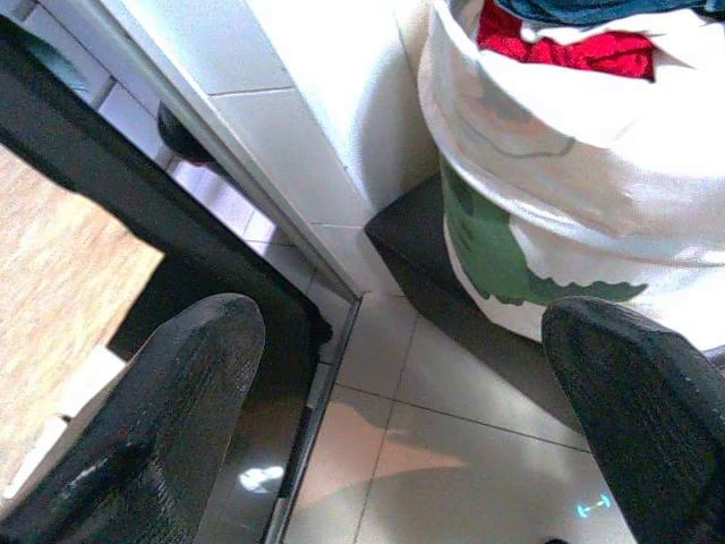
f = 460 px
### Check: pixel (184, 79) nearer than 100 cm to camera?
yep

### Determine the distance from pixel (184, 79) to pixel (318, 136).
15.2 cm

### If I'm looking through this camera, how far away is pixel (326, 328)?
89.0 cm

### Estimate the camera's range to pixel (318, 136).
52.2 cm

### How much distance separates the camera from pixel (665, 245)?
27.4 cm

